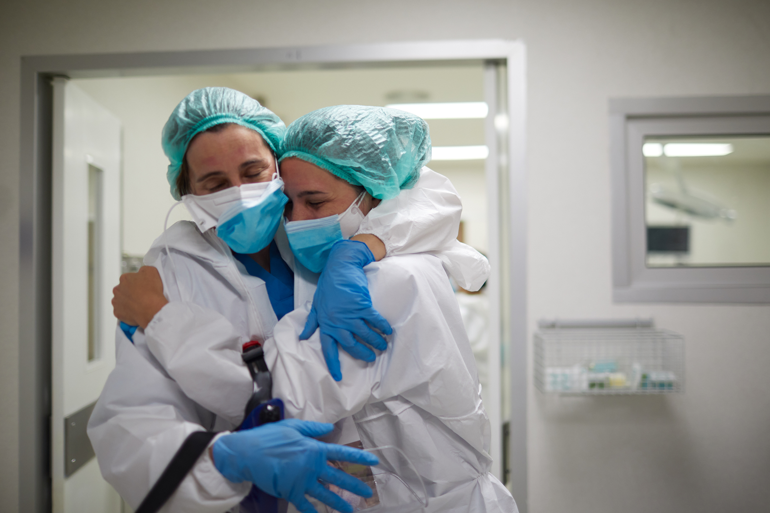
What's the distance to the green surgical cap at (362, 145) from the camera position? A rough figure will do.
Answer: Looks like 85 cm.
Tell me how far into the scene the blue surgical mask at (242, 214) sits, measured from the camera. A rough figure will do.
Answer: About 82 cm from the camera.
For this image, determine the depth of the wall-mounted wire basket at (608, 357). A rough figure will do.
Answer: Roughly 141 cm.
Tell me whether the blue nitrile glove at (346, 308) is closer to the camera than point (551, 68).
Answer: Yes.
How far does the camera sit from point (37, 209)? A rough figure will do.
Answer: Around 147 cm.
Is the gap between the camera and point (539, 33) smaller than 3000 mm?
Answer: Yes.
